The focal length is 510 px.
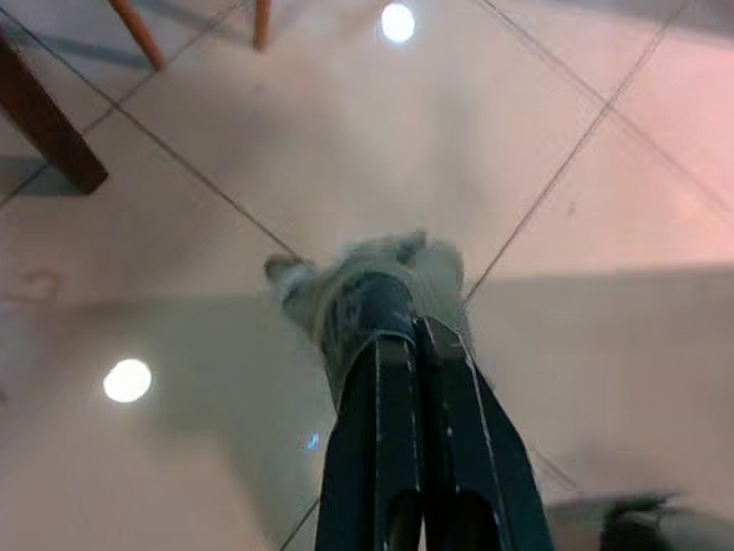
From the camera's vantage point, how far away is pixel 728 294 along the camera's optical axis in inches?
34.01

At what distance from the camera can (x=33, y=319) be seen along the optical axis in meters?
0.812

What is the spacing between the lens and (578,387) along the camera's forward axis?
0.800 metres

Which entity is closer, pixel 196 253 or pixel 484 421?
pixel 484 421

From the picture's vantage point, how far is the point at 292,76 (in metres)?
0.838

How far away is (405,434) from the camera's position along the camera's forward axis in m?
0.069

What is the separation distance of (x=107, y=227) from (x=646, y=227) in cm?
90.2

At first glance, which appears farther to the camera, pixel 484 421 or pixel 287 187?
pixel 287 187

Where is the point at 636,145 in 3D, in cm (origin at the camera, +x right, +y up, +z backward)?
(48.9, 23.7, -90.3)

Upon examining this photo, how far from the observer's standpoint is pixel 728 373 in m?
0.836

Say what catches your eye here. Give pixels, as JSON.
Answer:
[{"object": "cloth", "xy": [364, 296]}]

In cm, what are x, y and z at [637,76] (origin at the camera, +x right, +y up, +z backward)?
(51.1, 37.6, -93.6)

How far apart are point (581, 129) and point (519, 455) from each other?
943 mm

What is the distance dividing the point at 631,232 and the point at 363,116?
0.501 metres

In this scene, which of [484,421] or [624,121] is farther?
[624,121]

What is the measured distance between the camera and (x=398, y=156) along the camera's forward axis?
82.8cm

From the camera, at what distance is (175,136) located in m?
0.808

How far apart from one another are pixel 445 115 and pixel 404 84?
8.8 centimetres
